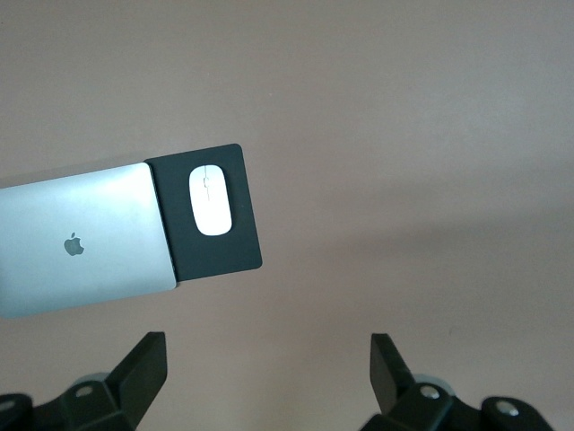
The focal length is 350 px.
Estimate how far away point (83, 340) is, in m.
0.596
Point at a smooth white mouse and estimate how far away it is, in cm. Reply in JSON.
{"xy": [208, 189], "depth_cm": 55.8}
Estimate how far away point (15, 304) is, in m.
0.578
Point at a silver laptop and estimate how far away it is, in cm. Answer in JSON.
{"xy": [82, 237], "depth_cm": 56.2}
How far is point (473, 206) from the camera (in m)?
0.579
